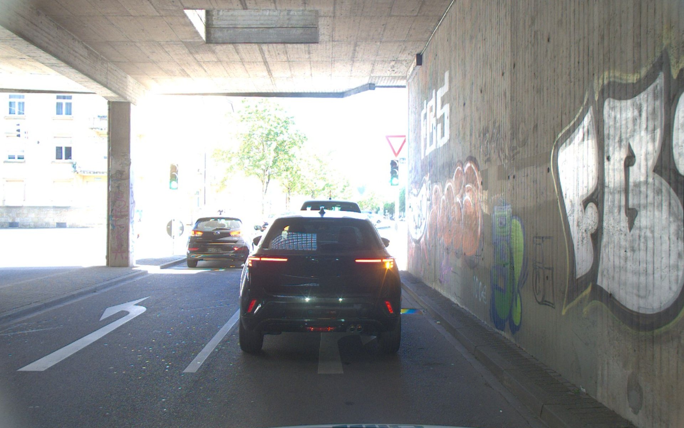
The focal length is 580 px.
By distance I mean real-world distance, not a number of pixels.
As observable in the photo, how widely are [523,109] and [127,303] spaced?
6.89 m

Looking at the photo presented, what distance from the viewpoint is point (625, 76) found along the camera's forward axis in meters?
4.30

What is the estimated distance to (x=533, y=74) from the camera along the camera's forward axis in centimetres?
614

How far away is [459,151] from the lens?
9462mm

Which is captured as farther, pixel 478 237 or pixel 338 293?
pixel 478 237

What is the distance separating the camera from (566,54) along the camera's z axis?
5339 millimetres

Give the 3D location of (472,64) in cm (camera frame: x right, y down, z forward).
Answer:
(188, -210, 868)

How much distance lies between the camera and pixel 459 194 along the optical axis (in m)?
9.48

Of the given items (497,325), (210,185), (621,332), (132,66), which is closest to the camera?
(621,332)

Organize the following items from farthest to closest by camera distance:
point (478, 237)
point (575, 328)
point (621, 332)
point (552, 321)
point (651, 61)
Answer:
point (478, 237) > point (552, 321) > point (575, 328) > point (621, 332) > point (651, 61)

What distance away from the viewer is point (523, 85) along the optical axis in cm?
637

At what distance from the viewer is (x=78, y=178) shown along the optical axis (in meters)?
45.6

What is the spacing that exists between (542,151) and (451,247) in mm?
4377

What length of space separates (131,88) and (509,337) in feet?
38.0

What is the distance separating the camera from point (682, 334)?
357 centimetres

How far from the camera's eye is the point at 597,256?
4.66 m

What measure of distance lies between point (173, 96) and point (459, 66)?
9.98 metres

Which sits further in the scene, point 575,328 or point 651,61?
point 575,328

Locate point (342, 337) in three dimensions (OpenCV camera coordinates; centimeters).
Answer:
(-6, 121, 573)

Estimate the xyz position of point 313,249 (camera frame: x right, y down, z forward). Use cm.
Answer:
(-35, 38, 584)

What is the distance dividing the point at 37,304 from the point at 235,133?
48.6 meters

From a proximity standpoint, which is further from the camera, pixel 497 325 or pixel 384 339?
pixel 497 325

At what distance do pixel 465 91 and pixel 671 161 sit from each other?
5567 mm
